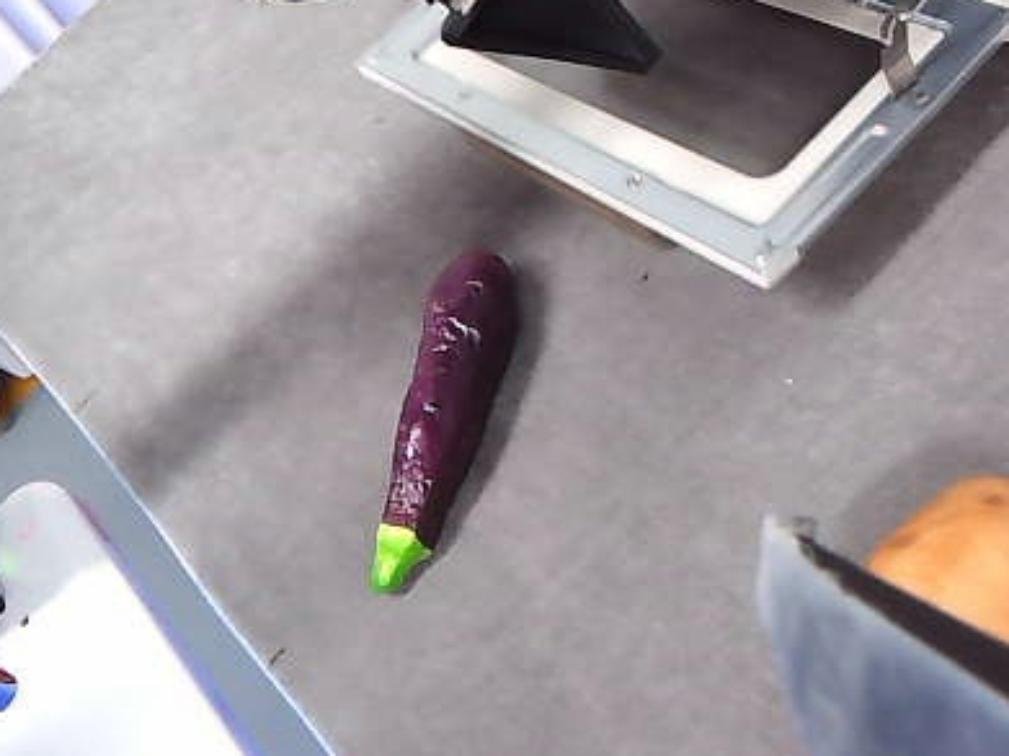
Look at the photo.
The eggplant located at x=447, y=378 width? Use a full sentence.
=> In reality, the eggplant located at x=447, y=378 is 0.039m wide.
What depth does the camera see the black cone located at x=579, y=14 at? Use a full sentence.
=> The camera is separated from the black cone located at x=579, y=14 by 0.468m.
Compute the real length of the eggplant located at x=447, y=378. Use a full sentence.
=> The span of the eggplant located at x=447, y=378 along its longest direction is 0.162m.
